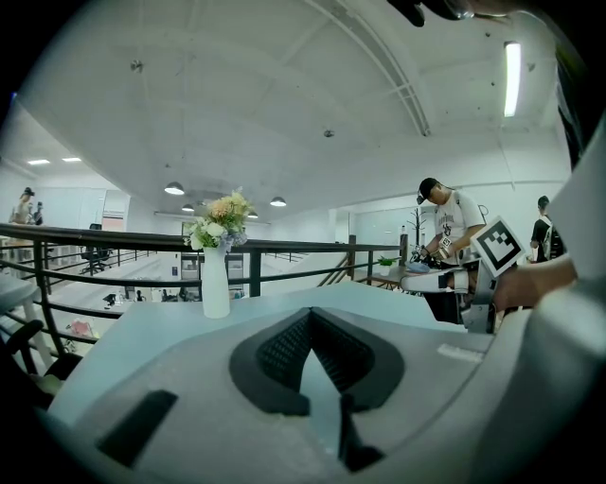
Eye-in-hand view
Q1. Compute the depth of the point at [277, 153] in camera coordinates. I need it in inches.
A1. That's 146.0 inches.

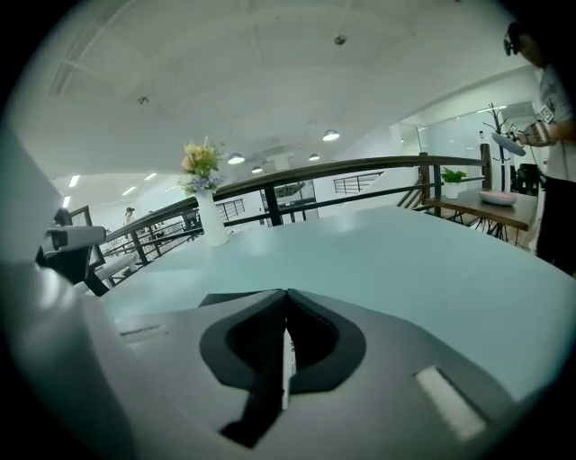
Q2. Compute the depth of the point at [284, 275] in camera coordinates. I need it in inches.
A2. That's 10.6 inches.

